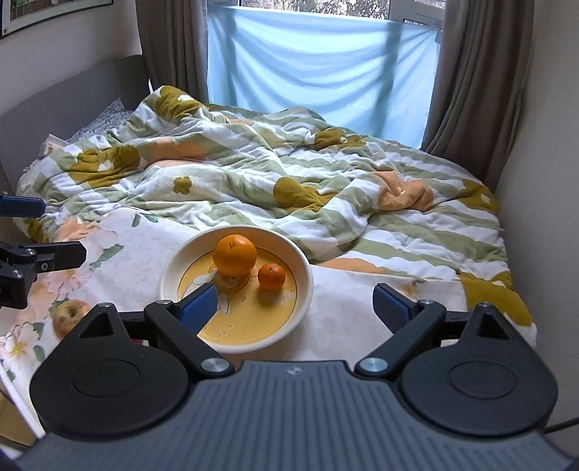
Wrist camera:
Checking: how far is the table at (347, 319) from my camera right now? I'd estimate 12.7 inches.
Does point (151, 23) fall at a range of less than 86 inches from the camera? Yes
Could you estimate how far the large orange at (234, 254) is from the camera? Looks like 13.2 inches.
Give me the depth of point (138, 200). The depth is 29.8 inches.
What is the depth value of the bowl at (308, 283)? It's roughly 12.8 inches from the lens.
